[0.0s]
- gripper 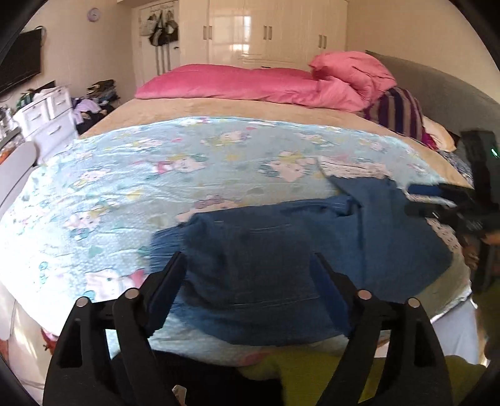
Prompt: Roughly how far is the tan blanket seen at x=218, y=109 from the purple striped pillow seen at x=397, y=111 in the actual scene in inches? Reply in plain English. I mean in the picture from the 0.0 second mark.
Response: About 36.7 inches.

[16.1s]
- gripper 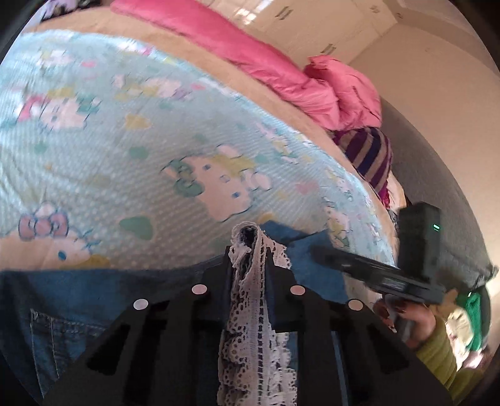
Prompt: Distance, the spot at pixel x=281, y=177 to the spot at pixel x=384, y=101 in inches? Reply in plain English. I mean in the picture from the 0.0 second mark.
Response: It's about 39.4 inches.

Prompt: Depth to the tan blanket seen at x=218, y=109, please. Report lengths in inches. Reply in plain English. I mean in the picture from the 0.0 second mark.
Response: It's roughly 27.4 inches from the lens.

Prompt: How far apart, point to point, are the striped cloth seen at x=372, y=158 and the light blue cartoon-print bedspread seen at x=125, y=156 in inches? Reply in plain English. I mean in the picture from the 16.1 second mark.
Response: Somewhere around 39.5 inches.

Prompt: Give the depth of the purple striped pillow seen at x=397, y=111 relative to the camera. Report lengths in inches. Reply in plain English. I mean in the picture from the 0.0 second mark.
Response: Somewhere near 28.0 inches.

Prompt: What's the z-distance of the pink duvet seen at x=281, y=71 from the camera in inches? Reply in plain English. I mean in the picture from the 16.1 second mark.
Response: About 24.3 inches.

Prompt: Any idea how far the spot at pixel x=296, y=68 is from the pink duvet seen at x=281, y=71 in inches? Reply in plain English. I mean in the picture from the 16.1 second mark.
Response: Around 4.5 inches.

